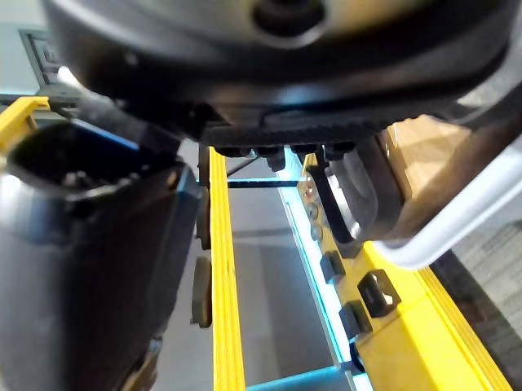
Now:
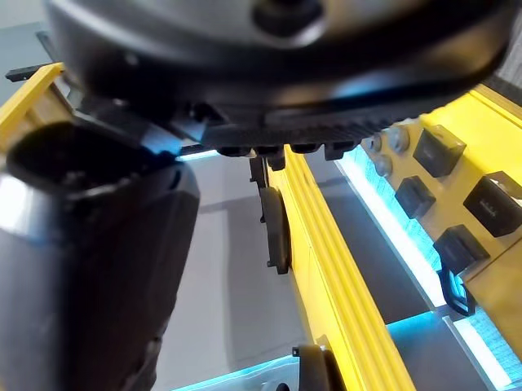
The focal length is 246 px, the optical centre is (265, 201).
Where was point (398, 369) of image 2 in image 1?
out of view
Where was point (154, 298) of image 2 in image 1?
on the gripper
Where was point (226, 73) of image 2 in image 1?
on the gripper
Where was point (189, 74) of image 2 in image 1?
on the gripper
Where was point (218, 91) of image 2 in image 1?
on the gripper
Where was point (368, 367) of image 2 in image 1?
out of view
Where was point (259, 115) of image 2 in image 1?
on the gripper
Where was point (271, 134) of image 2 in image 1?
on the gripper
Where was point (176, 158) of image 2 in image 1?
on the gripper
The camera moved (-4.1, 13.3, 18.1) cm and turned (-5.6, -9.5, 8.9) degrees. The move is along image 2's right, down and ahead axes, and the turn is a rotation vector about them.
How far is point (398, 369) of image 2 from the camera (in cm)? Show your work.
Match in image 1: out of view, so can't triangulate
Depth by eye: about 22.1 cm
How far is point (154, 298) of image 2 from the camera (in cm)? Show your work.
Match in image 1: it moves with the camera, so can't triangulate
Depth by eye: about 6.4 cm
